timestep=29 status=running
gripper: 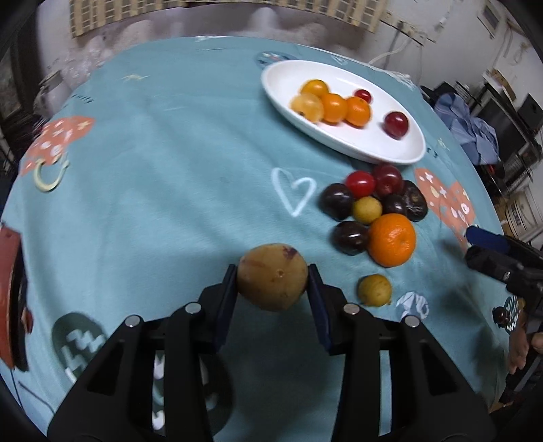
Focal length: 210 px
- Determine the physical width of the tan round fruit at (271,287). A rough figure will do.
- 0.04 metres
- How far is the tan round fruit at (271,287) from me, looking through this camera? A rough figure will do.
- 0.10 metres
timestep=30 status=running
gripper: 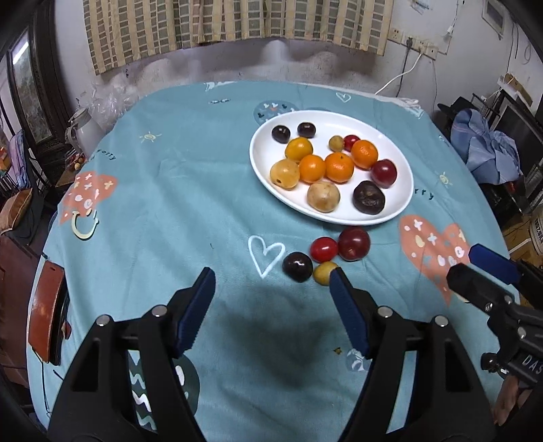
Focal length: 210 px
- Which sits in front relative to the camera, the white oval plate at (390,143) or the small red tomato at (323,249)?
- The small red tomato
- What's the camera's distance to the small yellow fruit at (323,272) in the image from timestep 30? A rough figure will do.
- 0.20 metres
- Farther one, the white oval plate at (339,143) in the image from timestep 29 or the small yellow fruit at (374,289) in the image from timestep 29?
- The white oval plate
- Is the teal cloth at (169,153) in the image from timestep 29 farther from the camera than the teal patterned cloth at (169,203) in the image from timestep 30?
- Nope
